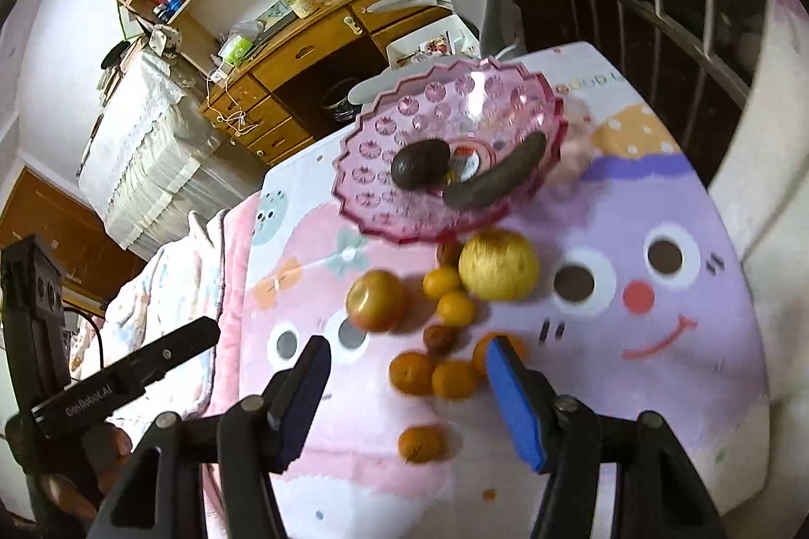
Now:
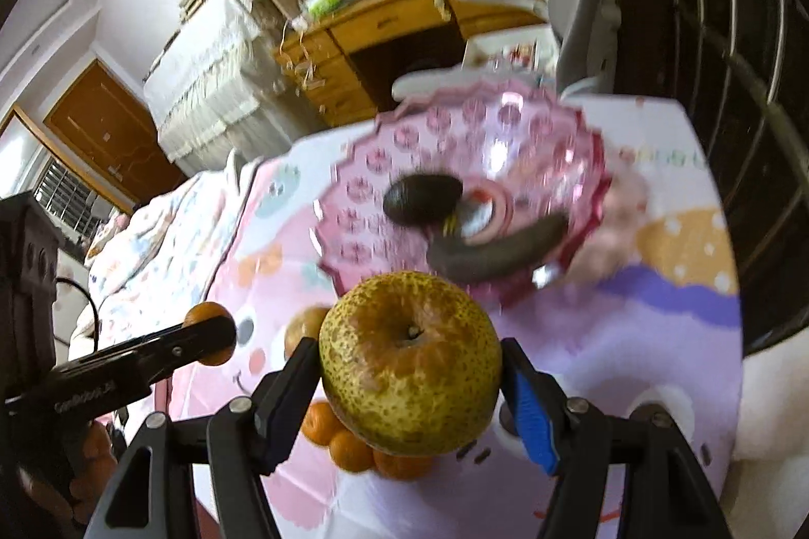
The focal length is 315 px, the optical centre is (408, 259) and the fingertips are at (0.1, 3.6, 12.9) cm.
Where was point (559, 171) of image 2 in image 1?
[519, 111]
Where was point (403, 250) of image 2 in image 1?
[419, 207]
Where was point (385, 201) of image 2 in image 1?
[393, 173]
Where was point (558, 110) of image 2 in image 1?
[502, 69]
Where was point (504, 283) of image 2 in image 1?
[518, 192]
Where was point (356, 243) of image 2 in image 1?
[380, 212]
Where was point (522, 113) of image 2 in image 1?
[475, 79]
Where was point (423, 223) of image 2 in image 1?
[427, 185]
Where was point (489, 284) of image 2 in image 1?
[509, 196]
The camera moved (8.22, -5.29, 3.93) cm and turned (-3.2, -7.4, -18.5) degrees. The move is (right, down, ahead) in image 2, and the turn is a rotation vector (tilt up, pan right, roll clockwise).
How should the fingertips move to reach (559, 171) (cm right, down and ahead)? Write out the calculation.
Match in image 1: (519, 111)
Lens distortion: too large to triangulate
Depth by eye ≈ 23.7 cm
Right of the camera ≈ 12.7 cm
Down from the camera ≈ -7.5 cm
From the fingertips = (right, down, depth) − fingertips = (12.7, -7.5, 23.7) − (0.1, 3.6, 12.9) = (12.6, -11.1, 10.8) cm
If I closed now, would that point be between the fingertips? no
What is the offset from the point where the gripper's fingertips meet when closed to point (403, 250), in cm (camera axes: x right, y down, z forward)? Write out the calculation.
Match in image 1: (419, 207)
Lens distortion: small
With the camera's turn undone = (419, 207) rotated by (3.2, 7.4, 18.5) degrees = (479, 201)
Disparity in x = 479 − 403 = 76 px
Pixels from centre = 479 − 408 = 71 px
Depth = (focal length × move right − pixels from centre × move ahead) / disparity = (315 × 8.22 − 71 × 3.93) / 76 = (2589.3 − 279.03) / 76 = 2310.27 / 76 = 30.4 cm
Right of the camera = (x − centre x) × depth / focal length = (403 − 408) × 30.4 / 315 = -0.5 cm
Down from the camera = (y − centre y) × depth / focal length = (250 − 259) × 30.4 / 315 = -0.9 cm
From the fingertips = (right, down, depth) − fingertips = (-0.5, -0.9, 30.4) − (0.1, 3.6, 12.9) = (-0.6, -4.5, 17.5) cm
If I closed now, would that point be between the fingertips? no
